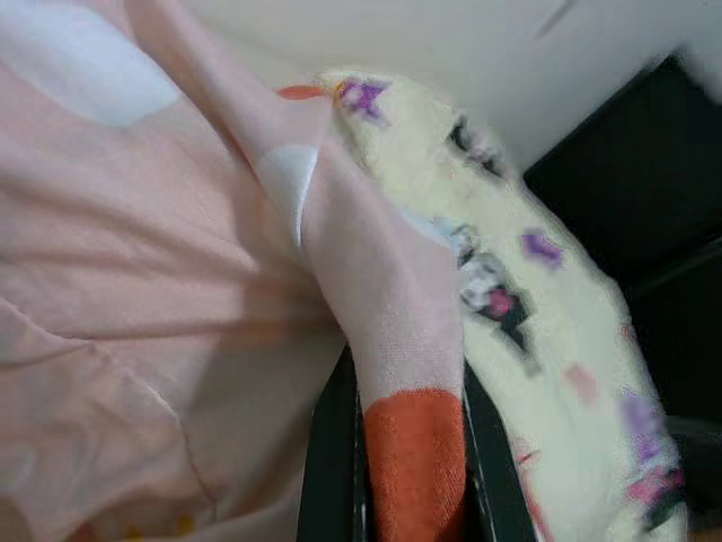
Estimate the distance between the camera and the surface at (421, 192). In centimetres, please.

Approximately 80.4 cm.

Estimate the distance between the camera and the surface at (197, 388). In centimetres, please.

Approximately 9.9 cm.

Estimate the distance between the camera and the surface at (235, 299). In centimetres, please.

Approximately 10.6 cm.

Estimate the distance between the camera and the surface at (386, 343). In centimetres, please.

Approximately 7.5 cm.

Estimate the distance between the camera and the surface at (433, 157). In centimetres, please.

Approximately 87.2 cm.

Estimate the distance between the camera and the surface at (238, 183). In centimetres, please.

Approximately 11.1 cm.

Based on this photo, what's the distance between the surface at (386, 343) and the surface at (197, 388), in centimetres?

Close to 4.8 cm.

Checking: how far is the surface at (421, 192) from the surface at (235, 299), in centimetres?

I'd say 72.4 cm.

